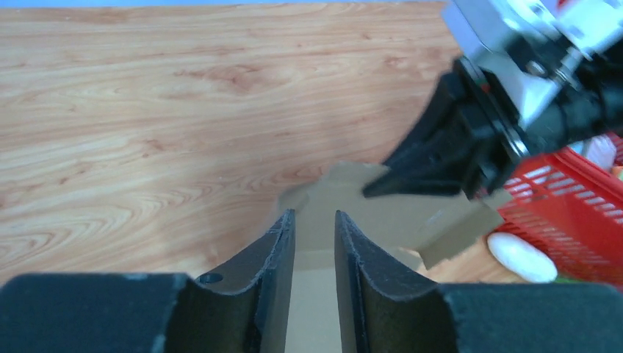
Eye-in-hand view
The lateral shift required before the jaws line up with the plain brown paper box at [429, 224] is 133 millimeters to the right.
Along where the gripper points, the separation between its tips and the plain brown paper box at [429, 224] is 113 millimeters.
